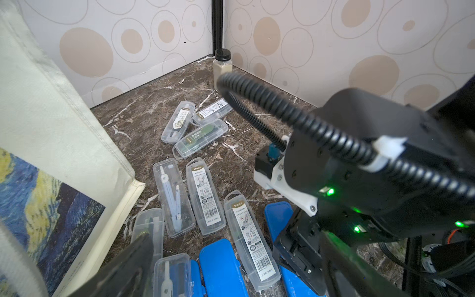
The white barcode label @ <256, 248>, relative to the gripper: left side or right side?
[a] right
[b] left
a

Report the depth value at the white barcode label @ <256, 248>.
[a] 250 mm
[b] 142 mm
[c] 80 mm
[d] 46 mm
a

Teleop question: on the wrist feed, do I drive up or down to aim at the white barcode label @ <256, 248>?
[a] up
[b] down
b

